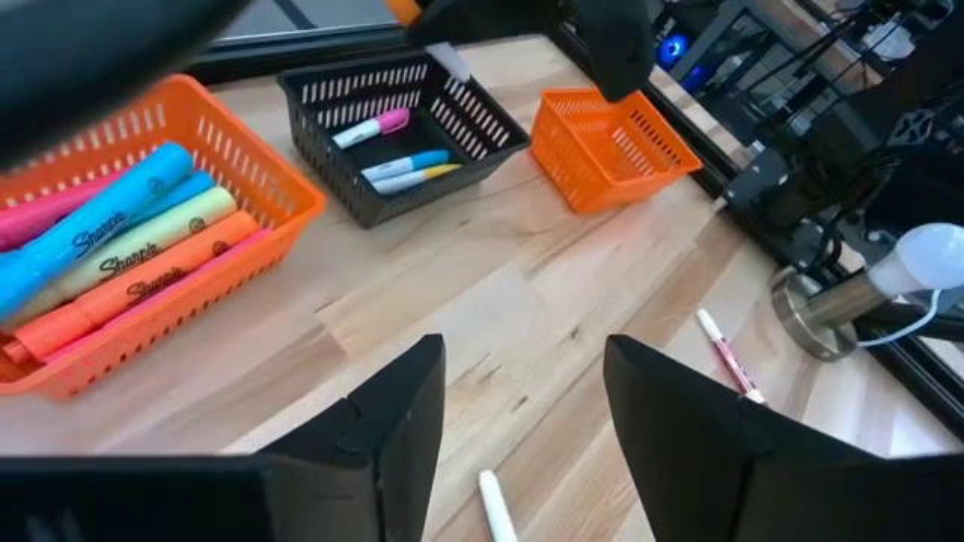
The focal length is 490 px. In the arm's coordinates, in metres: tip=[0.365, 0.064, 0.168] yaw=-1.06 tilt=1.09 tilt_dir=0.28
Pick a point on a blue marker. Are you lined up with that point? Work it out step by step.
Blue marker: pixel (71, 240)
Spot straight below the gripper: (360, 531)
Error right in the picture ≈ -0.155 m
Error up in the picture ≈ 0.095 m
Picture right, in the arm's axes = (cos(yaw), sin(yaw)) = (cos(-1.06), sin(-1.06)) = (0.489, -0.872)
Picture up, in the arm's axes = (-sin(yaw), cos(yaw)) = (0.872, 0.489)
Move = error right × picture right + error up × picture up = -0.155 × (0.489, -0.872) + 0.095 × (0.872, 0.489) = (0.007, 0.182) m
Goal = tip + move = (0.365, 0.064) + (0.007, 0.182) = (0.372, 0.246) m
Length of the move = √(0.007² + 0.182²) = 0.182 m
Lined up (within 0.02 m)? 0.182 ≥ 0.02, so no
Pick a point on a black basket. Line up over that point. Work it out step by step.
Black basket: pixel (339, 92)
Spot straight below the gripper: (360, 531)
Error right in the picture ≈ -0.070 m
Error up in the picture ≈ 0.265 m
Picture right, in the arm's axes = (cos(yaw), sin(yaw)) = (cos(-1.06), sin(-1.06)) = (0.489, -0.872)
Picture up, in the arm's axes = (-sin(yaw), cos(yaw)) = (0.872, 0.489)
Move = error right × picture right + error up × picture up = -0.070 × (0.489, -0.872) + 0.265 × (0.872, 0.489) = (0.197, 0.191) m
Goal = tip + move = (0.365, 0.064) + (0.197, 0.191) = (0.562, 0.255) m
Length of the move = √(0.197² + 0.191²) = 0.274 m
Already lined up (within 0.02 m)? 0.274 ≥ 0.02, so no
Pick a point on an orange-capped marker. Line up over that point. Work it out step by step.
Orange-capped marker: pixel (68, 322)
Spot straight below the gripper: (360, 531)
Error right in the picture ≈ -0.146 m
Error up in the picture ≈ 0.065 m
Picture right, in the arm's axes = (cos(yaw), sin(yaw)) = (cos(-1.06), sin(-1.06)) = (0.489, -0.872)
Picture up, in the arm's axes = (-sin(yaw), cos(yaw)) = (0.872, 0.489)
Move = error right × picture right + error up × picture up = -0.146 × (0.489, -0.872) + 0.065 × (0.872, 0.489) = (-0.015, 0.159) m
Goal = tip + move = (0.365, 0.064) + (-0.015, 0.159) = (0.350, 0.223) m
Length of the move = √((-0.015)² + 0.159²) = 0.160 m
Already lined up (within 0.02 m)? 0.160 ≥ 0.02, so no
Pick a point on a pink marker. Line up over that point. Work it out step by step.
Pink marker: pixel (389, 121)
Spot straight below the gripper: (360, 531)
Error right in the picture ≈ -0.031 m (as if seen from straight overhead; perspective puts the point's pixel right of the landing spot)
Error up in the picture ≈ 0.284 m
Picture right, in the arm's axes = (cos(yaw), sin(yaw)) = (cos(-1.06), sin(-1.06)) = (0.489, -0.872)
Picture up, in the arm's axes = (-sin(yaw), cos(yaw)) = (0.872, 0.489)
Move = error right × picture right + error up × picture up = -0.031 × (0.489, -0.872) + 0.284 × (0.872, 0.489) = (0.232, 0.166) m
Goal = tip + move = (0.365, 0.064) + (0.232, 0.166) = (0.597, 0.230) m
Length of the move = √(0.232² + 0.166²) = 0.285 m
Already lined up (within 0.02 m)? 0.285 ≥ 0.02, so no
